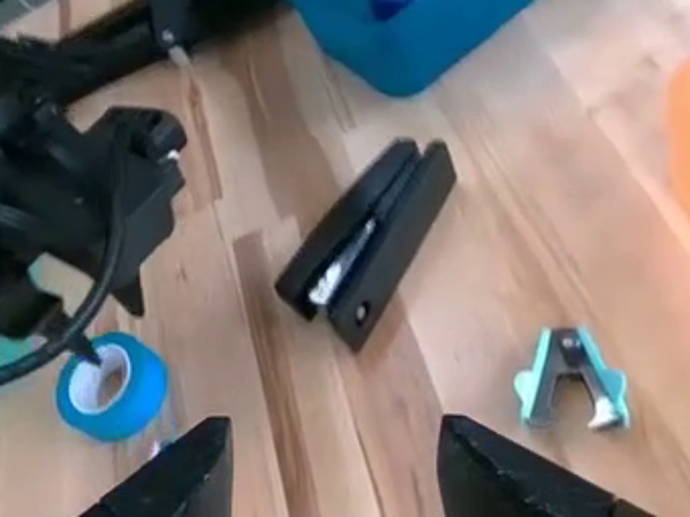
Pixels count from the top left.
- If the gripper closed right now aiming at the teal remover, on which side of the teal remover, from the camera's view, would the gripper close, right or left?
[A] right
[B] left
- B
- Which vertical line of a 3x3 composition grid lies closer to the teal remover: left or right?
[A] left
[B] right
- B
